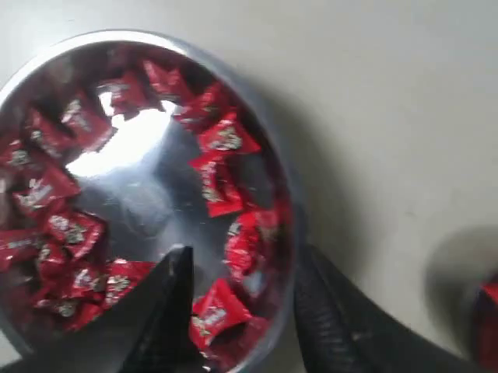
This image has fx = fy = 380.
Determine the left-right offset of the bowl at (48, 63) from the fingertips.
left: 0.125 m

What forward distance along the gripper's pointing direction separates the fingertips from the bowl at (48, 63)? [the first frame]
around 0.155 m

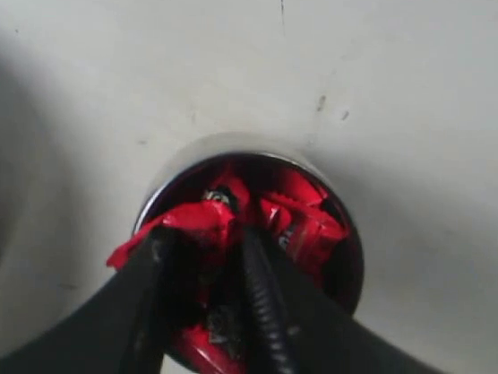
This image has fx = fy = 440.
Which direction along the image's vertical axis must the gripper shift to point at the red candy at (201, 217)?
up

